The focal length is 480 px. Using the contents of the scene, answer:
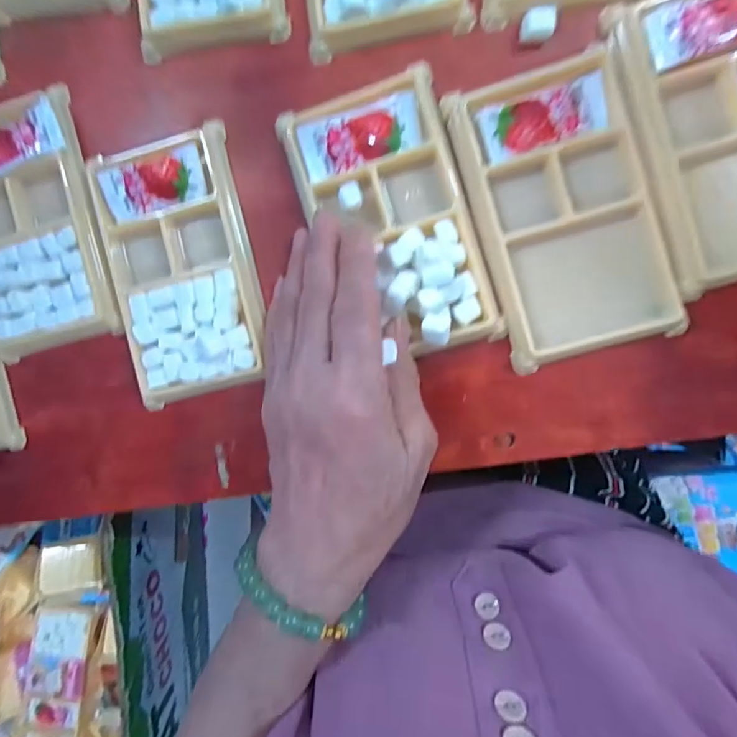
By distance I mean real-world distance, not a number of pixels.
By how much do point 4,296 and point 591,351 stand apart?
1.004 ft

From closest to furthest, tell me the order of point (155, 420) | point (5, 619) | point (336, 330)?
point (336, 330), point (155, 420), point (5, 619)

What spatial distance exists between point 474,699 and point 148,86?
33.9 centimetres

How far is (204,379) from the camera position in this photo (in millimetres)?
241

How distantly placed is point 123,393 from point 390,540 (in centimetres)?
17.0

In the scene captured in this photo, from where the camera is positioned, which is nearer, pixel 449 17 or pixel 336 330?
pixel 336 330

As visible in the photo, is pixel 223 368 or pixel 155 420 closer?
pixel 223 368

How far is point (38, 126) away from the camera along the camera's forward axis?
23.2 cm

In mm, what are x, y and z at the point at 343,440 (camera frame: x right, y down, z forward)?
(-10, 27, 189)

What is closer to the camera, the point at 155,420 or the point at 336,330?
the point at 336,330

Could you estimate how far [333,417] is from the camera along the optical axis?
19.0 cm

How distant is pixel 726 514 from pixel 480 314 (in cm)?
61.9

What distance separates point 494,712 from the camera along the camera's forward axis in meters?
0.22

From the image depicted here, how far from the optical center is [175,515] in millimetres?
569

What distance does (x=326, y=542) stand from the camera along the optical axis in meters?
0.20

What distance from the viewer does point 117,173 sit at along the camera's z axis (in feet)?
0.76

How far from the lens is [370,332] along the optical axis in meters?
0.20

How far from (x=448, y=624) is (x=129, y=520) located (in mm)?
328

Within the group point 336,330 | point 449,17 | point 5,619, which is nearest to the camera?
point 336,330

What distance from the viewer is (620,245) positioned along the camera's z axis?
231 millimetres

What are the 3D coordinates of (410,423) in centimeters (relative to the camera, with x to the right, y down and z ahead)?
(1.7, 2.2, 20.8)

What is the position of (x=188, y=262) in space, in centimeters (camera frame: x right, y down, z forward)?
(-9.7, -5.7, 24.4)

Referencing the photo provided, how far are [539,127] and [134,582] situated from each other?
502 millimetres
